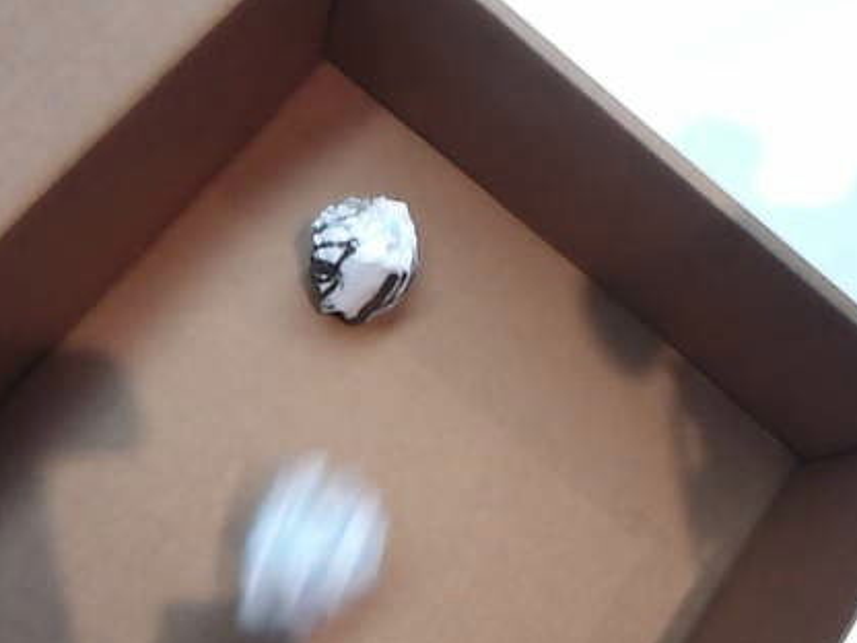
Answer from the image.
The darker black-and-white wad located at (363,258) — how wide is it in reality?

28 millimeters

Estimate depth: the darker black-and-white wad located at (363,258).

232 millimeters

